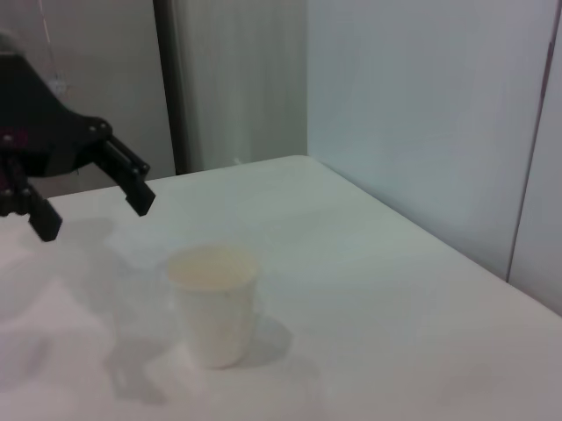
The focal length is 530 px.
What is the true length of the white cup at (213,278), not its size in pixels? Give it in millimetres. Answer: around 97mm
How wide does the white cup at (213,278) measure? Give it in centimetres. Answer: around 6.2cm
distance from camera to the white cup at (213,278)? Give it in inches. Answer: around 17.5in
